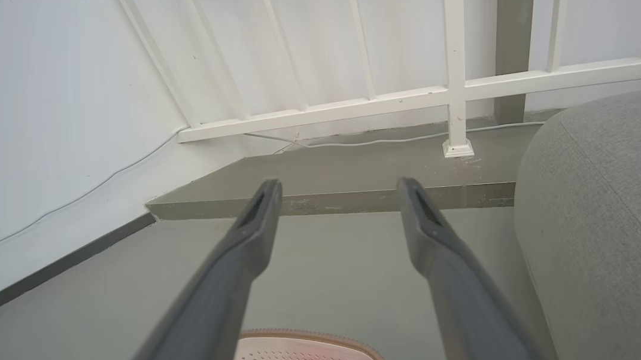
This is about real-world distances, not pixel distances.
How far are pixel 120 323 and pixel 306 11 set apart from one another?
985mm

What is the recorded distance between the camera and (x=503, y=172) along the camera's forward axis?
2.170 feet

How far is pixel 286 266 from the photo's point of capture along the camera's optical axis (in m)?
0.723

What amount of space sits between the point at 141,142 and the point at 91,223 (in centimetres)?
31.8

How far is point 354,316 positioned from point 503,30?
0.785m

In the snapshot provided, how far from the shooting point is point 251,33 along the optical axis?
956mm

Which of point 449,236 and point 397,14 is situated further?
point 397,14

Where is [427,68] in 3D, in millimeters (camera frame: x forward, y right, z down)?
(890, 334, -350)

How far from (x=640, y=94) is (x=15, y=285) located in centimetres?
154.3

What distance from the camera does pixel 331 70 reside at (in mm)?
966

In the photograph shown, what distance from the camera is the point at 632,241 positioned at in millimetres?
229

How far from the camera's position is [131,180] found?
0.967 m

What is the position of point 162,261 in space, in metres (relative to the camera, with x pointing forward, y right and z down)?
(0.872, -0.460, 0.236)

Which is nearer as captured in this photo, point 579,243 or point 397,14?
point 579,243

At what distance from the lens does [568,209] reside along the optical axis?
1.011 feet

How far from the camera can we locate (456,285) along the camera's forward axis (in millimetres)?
69

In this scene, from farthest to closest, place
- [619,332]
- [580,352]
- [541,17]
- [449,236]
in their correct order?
[541,17] → [580,352] → [619,332] → [449,236]
